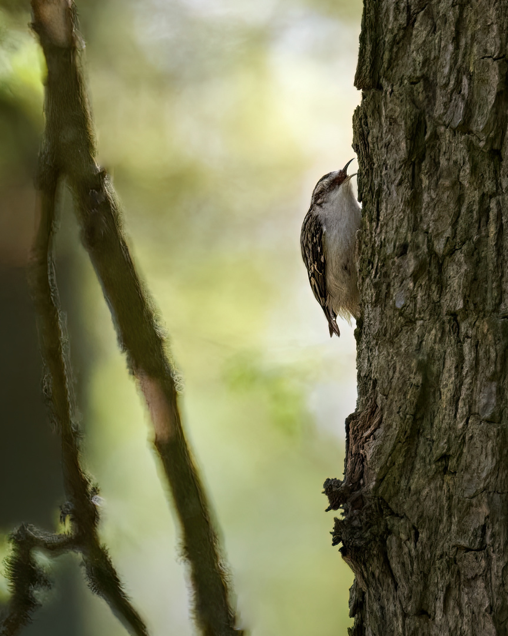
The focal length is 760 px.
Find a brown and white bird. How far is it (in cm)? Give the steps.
Pixel: (333, 247)
Edges: (331, 173), (334, 333)
Size in pixels = √((334 − 331)² + (333 − 173)²) = 160 px
True size ≈ 10.0 cm
Distance = focal length × true size / size in pixels = 760 × 10.0 / 160 = 47.5 cm
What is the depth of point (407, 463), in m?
0.339
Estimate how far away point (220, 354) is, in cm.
48.2
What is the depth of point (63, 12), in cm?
33.4
